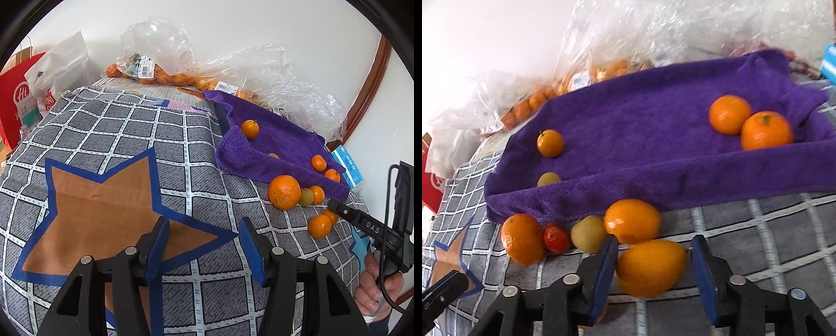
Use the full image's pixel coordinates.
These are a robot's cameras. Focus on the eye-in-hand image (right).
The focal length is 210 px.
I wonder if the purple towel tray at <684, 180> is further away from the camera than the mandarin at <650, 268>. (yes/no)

Yes.

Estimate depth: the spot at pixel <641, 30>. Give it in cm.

The camera is 32.3 cm from the spot at pixel <641, 30>.

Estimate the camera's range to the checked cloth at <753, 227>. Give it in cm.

Looks like 11.5 cm.

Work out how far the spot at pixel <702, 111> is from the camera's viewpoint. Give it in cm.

Close to 21.3 cm.

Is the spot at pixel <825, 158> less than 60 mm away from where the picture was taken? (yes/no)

No.

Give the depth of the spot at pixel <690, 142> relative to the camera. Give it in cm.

18.5 cm or so.

